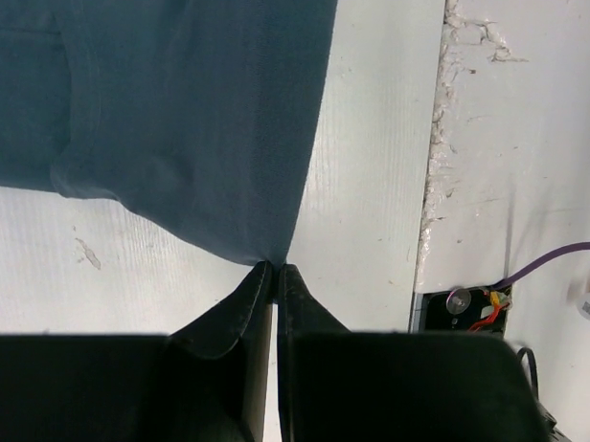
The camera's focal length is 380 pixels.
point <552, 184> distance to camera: 38.6 cm
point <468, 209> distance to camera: 36.6 cm
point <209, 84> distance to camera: 23.3 cm
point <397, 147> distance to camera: 32.8 cm
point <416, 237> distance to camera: 35.9 cm
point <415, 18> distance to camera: 30.1 cm
